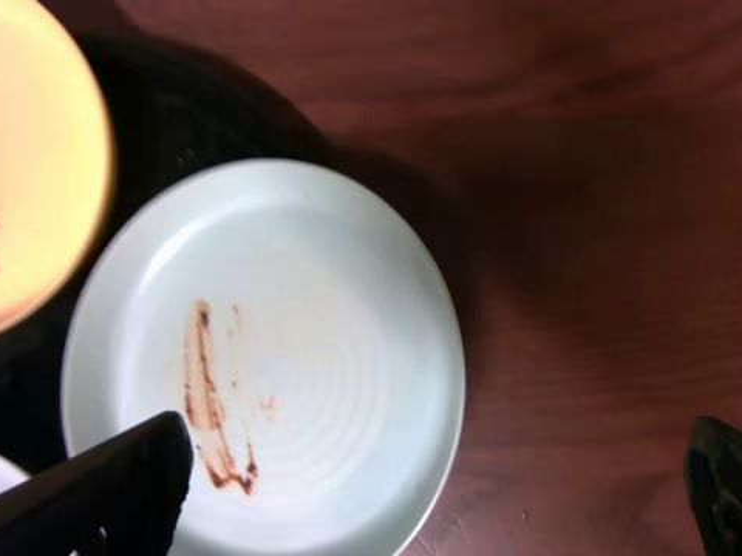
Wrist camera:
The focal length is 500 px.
### Which way, up or down in the image, would the yellow plate located at (25,121) have to slide to end up at the pale plate located at (269,241)?
A) up B) down
B

### If I nudge the gripper to the left, will it move toward the pale plate located at (269,241)?
A) Yes B) No
A

### To end up at the pale plate located at (269,241), should the yellow plate located at (25,121) be nudged left or right?
A) left B) right
B

